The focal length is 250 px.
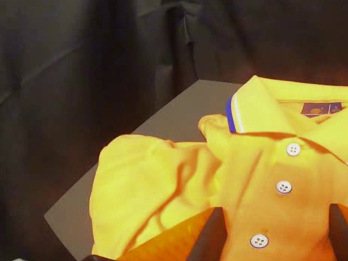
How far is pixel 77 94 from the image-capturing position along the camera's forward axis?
850 mm

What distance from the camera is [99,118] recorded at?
37.07 inches

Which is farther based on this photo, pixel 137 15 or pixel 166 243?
pixel 137 15

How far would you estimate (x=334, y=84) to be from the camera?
676 mm

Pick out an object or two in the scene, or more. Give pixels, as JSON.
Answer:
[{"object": "grey board", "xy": [165, 126]}, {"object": "folded yellow polo shirt", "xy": [308, 160]}]

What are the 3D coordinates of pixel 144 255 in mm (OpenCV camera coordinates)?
(-20, 63, 100)

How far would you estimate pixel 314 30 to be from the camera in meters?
0.612

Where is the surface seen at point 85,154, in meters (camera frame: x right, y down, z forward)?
(-0.371, 0.109, 0.956)

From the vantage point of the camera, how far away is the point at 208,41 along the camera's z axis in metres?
0.962

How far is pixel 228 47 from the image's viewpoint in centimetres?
90.8

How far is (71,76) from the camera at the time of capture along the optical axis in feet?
2.652

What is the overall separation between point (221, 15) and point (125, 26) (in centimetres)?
36.7

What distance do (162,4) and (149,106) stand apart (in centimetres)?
48.6

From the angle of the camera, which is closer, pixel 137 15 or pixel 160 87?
pixel 137 15

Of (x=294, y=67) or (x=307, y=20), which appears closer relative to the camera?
(x=307, y=20)

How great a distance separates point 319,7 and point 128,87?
2.486ft

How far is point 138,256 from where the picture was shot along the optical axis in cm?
9.9

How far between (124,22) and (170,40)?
22.9cm
